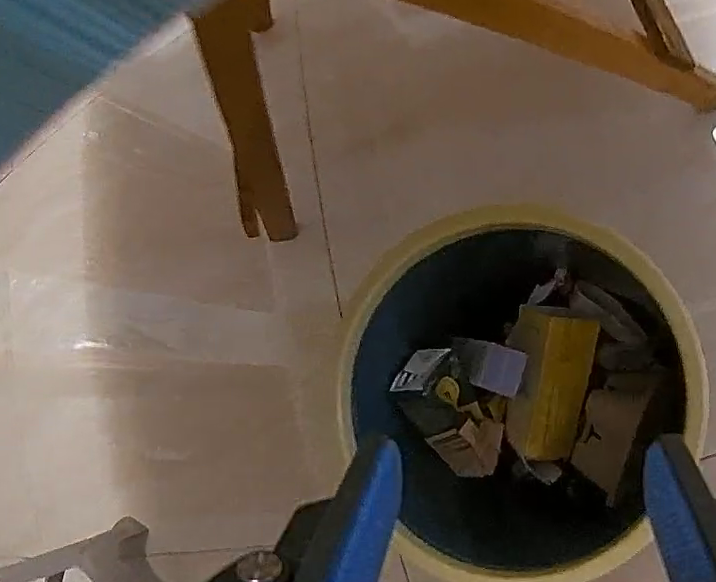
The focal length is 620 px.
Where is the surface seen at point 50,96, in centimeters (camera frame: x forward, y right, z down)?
(14.6, -8.6, -5.0)

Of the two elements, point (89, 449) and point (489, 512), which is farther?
point (89, 449)

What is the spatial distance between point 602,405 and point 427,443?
0.471 ft

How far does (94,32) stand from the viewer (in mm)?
128

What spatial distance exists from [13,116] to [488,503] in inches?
17.04

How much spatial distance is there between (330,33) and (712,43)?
472 mm

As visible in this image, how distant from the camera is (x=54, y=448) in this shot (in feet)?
3.176

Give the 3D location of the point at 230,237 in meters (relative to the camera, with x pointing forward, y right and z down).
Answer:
(0.795, -0.170, -0.069)

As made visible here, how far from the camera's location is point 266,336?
746 millimetres

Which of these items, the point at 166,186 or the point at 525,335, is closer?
the point at 525,335

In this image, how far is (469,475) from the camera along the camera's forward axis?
1.574ft

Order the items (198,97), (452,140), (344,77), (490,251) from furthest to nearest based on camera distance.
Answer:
(198,97) → (344,77) → (452,140) → (490,251)

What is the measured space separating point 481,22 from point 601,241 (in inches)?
5.98

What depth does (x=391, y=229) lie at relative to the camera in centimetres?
67.3

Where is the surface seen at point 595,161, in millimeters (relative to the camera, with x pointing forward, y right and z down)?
(567, 232, -131)

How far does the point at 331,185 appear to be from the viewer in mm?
720

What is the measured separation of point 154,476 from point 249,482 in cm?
18.5

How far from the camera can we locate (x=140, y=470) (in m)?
0.846

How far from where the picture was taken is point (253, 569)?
0.087 m

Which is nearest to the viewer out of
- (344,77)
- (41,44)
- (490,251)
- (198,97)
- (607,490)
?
(41,44)

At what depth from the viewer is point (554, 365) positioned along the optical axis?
1.419ft

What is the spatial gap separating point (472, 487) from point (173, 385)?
49.1 cm

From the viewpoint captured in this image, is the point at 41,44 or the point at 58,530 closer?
the point at 41,44
